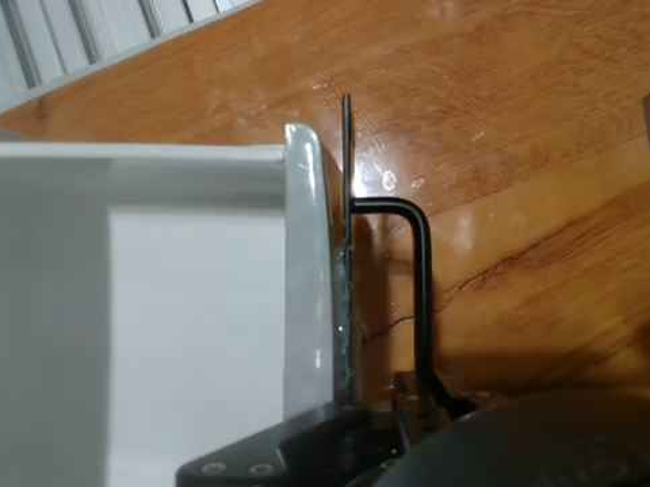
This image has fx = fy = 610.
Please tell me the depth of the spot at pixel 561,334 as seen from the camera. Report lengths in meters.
approximately 0.363 m
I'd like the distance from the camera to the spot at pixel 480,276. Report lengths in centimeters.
approximately 36.9 cm
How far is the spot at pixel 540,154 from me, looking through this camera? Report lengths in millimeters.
approximately 367 mm
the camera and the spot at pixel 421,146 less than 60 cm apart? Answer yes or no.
yes
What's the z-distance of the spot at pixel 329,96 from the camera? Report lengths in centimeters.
approximately 38.2 cm
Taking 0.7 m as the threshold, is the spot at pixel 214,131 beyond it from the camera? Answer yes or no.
no
